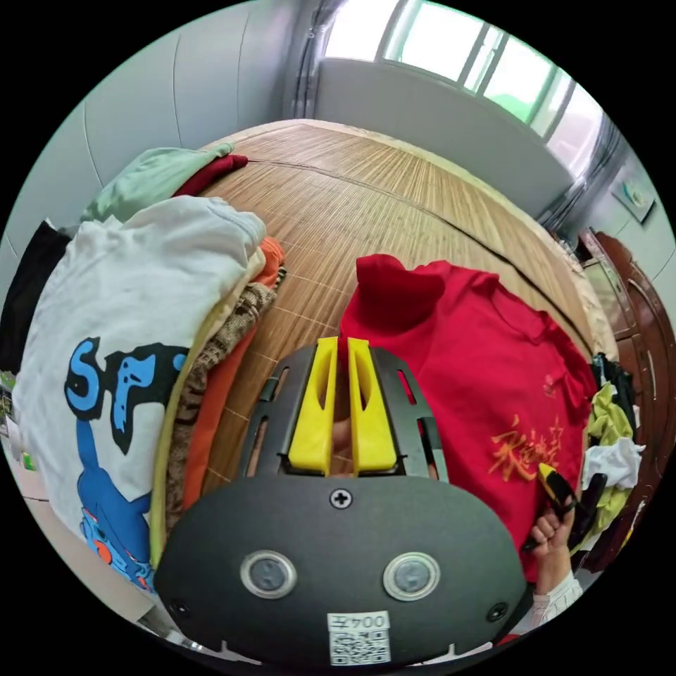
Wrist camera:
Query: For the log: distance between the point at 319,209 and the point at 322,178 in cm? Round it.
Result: Approx. 16 centimetres.
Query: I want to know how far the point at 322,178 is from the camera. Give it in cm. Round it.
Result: Approx. 40 centimetres.
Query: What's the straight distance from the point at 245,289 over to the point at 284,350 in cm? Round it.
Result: Approx. 8 centimetres.
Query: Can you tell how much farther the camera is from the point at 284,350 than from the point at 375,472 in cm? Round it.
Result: Approx. 17 centimetres.
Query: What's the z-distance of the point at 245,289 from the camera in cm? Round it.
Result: Approx. 19 centimetres.
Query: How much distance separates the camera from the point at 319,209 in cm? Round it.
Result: Approx. 34 centimetres.
